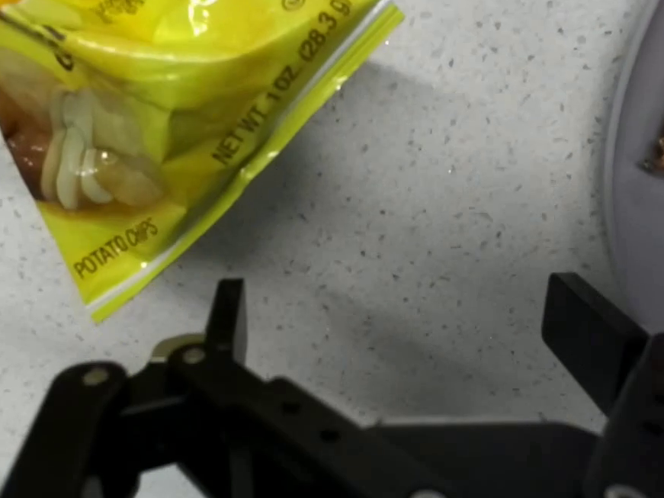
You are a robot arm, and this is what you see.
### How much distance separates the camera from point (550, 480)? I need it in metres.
0.084 metres.

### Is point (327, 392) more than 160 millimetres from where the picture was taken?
Yes.

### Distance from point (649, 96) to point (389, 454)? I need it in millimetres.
174 millimetres.

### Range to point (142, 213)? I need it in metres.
0.165 metres.

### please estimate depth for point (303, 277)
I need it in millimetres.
236 millimetres.

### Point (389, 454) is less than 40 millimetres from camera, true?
No.

